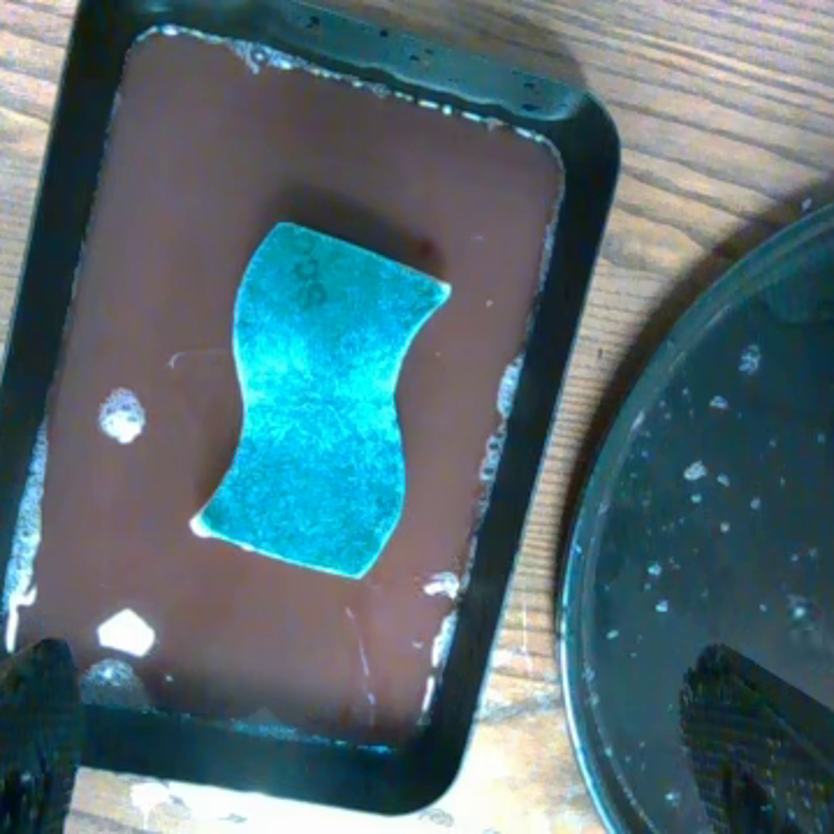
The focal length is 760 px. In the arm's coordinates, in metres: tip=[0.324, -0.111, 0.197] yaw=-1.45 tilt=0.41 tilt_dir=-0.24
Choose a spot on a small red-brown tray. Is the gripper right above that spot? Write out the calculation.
Small red-brown tray: at (170, 209)
Spot straight below the gripper: (304, 474)
Gap right in the image: about -0.049 m
Gap up in the image: about 0.097 m
Image right, in the arm's axes = (cos(yaw), sin(yaw)) = (cos(-1.45), sin(-1.45)) = (0.121, -0.993)
Image up, in the arm's axes = (-sin(yaw), cos(yaw)) = (0.993, 0.121)
Move = gap right * image right + gap up * image up = -0.049 * (0.121, -0.993) + 0.097 * (0.993, 0.121) = (0.090, 0.060) m
Target = tip + move = (0.324, -0.111) + (0.090, 0.060) = (0.414, -0.051) m
Length of the move = sqrt(0.090^2 + 0.060^2) = 0.108 m
Lined up (within 0.02 m)? 0.108 >= 0.02, so no
